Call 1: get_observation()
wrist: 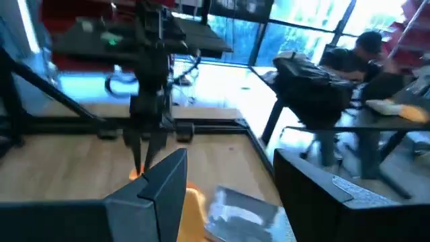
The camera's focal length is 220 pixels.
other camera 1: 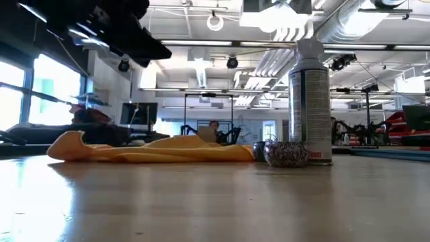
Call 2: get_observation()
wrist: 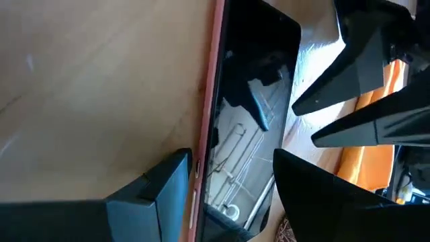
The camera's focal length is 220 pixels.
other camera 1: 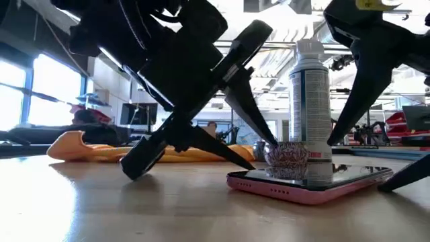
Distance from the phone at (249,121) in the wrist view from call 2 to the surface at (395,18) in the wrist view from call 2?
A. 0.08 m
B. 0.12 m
B
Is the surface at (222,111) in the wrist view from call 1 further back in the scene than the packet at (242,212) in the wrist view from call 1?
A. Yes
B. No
A
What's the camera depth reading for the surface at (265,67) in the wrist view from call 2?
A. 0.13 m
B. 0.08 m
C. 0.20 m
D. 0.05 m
A
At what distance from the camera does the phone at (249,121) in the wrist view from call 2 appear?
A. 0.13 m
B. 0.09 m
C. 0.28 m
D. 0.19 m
A
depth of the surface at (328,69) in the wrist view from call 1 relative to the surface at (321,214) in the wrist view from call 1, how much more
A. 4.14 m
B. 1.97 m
B
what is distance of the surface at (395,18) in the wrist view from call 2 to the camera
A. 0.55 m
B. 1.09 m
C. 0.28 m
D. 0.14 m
D
